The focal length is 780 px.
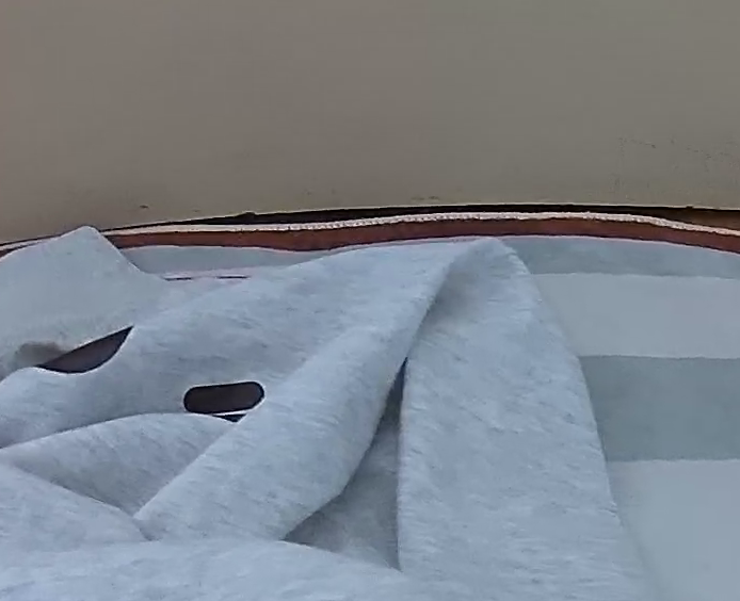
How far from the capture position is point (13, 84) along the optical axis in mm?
407

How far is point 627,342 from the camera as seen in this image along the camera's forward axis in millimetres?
337

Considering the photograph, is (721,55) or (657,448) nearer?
(657,448)

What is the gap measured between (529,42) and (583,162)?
3.04 inches

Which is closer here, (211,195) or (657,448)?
(657,448)

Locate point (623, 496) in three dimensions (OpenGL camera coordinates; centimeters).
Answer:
(9.1, -6.9, -26.7)

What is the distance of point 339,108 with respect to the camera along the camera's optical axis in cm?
41.4

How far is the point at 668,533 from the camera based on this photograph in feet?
0.824

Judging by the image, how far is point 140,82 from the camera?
408mm

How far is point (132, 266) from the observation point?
39.2cm

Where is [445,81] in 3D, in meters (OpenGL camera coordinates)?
(0.037, 0.115, -0.403)

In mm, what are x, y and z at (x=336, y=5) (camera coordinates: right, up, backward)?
(-19, 150, -381)

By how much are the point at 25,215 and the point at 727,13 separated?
1.354ft

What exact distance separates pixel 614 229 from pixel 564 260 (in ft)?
0.148

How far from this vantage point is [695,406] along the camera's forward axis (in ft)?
0.991

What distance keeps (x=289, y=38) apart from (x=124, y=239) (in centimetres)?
13.9

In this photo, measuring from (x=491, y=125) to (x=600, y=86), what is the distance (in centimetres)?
6.2

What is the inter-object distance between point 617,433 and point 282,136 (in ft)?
0.786

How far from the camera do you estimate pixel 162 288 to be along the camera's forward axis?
368 mm

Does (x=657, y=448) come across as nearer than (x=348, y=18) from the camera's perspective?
Yes

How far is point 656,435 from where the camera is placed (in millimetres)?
290
